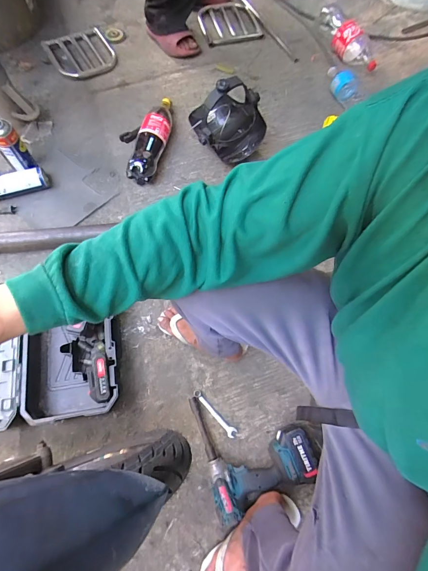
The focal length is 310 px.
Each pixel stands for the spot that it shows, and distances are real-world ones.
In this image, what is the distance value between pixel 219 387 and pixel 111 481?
520 mm

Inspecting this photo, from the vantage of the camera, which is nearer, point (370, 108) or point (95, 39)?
point (370, 108)

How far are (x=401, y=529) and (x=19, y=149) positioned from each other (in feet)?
3.962

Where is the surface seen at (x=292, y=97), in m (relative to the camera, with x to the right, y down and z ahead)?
(0.298, -0.717, 1.213)

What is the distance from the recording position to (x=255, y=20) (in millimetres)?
1371

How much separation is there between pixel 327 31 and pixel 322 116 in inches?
15.42

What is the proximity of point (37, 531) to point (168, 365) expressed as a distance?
0.591 meters

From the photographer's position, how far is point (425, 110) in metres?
0.209

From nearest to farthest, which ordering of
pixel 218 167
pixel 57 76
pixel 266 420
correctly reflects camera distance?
pixel 266 420 < pixel 218 167 < pixel 57 76

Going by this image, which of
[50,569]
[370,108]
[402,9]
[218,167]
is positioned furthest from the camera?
[402,9]

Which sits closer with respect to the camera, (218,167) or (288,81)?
(218,167)

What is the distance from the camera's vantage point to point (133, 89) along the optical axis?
3.936ft

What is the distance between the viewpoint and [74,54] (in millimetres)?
1240

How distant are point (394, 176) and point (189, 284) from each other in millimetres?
225

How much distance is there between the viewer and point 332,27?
1247mm

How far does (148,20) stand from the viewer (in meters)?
1.253

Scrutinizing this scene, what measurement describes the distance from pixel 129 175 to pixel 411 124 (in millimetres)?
920

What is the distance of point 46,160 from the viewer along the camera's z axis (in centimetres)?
106.6

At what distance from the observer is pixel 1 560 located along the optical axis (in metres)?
0.251

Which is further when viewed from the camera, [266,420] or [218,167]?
[218,167]

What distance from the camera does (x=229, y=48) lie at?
4.214 ft

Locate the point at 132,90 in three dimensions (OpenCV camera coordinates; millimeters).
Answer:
(-316, -745, 1195)

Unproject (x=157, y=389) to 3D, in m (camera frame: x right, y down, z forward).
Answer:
(-0.155, 0.282, 0.848)
